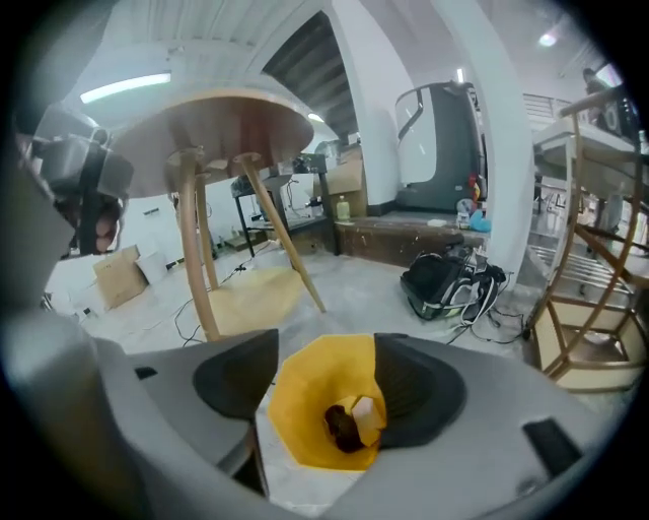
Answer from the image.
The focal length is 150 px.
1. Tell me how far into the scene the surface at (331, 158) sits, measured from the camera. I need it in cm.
169.1 cm
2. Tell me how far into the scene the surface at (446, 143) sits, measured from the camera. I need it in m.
0.759 m
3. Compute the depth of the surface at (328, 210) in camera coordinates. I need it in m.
1.219 m
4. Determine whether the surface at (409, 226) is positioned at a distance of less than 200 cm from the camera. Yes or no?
yes
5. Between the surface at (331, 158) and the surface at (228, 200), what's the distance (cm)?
221.5 cm
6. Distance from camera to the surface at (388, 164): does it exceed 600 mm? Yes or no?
yes
